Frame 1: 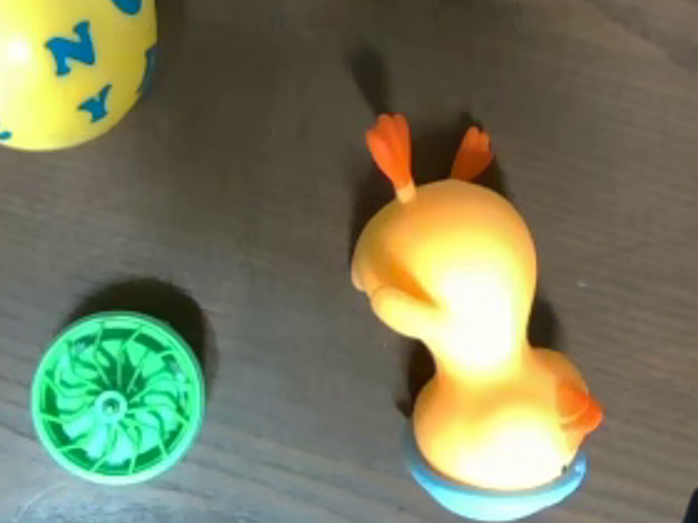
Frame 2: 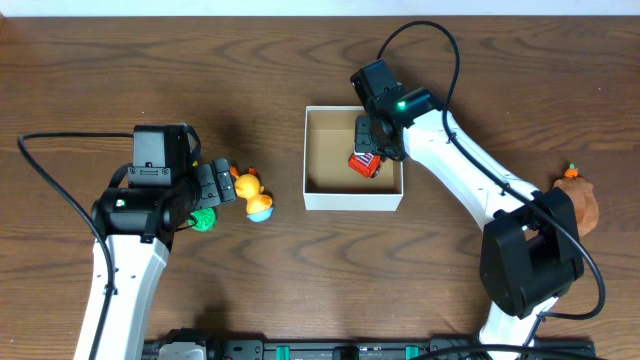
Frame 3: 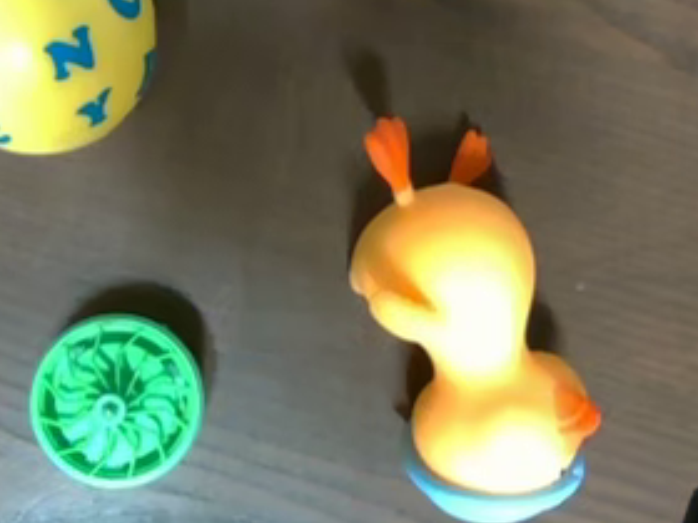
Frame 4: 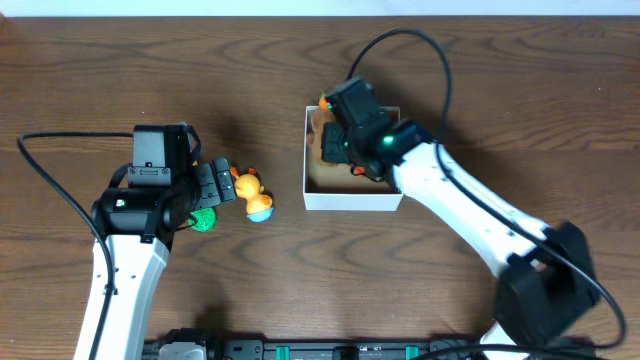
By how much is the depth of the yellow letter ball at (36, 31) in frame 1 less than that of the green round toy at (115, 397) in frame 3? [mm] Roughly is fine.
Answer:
37mm
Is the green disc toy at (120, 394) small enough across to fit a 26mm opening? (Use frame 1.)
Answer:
no
